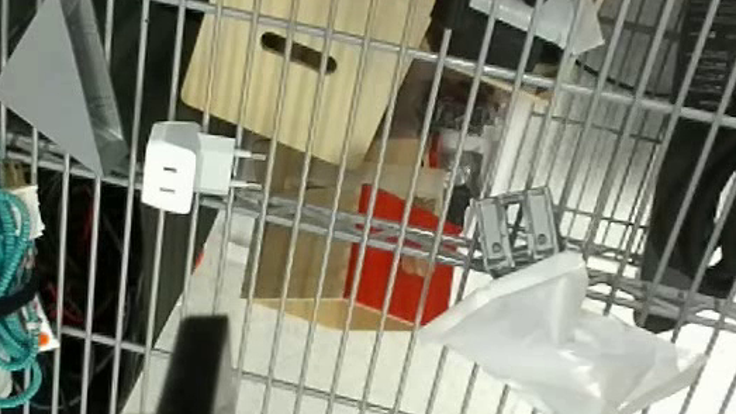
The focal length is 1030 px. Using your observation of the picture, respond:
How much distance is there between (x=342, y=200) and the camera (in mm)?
803

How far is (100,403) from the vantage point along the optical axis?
0.748 m

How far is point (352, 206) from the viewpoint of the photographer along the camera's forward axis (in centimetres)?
81.0

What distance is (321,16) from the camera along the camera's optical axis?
0.739 meters

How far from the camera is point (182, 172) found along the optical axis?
53.9 centimetres

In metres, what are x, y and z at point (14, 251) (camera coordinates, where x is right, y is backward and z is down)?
(-0.201, -0.579, 0.025)

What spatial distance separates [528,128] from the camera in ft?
3.232

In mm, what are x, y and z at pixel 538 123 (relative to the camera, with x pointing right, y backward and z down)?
(159, -981, -78)

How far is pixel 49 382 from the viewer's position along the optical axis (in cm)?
70.1

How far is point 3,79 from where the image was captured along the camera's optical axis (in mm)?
535

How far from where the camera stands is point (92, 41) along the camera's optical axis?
1.722ft
